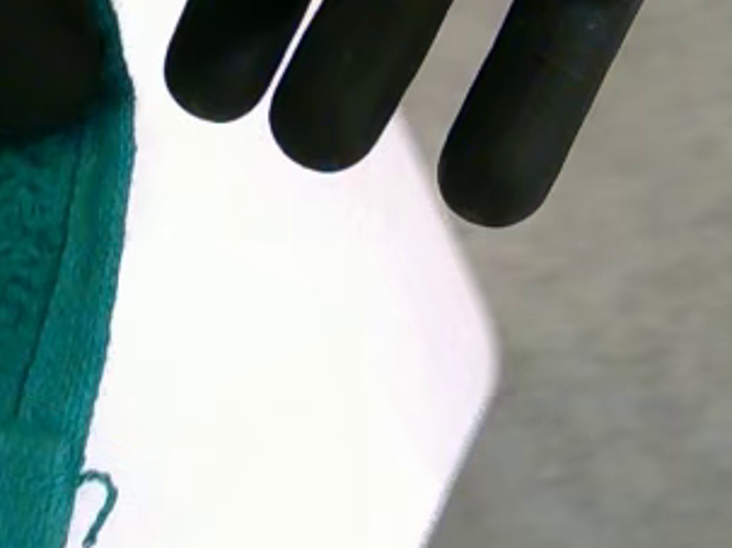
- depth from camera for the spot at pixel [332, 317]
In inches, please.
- 21.2 inches
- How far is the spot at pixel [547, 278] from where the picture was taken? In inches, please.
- 28.5 inches
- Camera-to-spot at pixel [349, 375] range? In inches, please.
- 21.2 inches
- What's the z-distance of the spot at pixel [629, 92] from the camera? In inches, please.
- 25.5 inches
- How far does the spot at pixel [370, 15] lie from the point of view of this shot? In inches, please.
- 5.1 inches
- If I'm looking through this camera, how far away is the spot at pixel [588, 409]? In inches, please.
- 29.9 inches
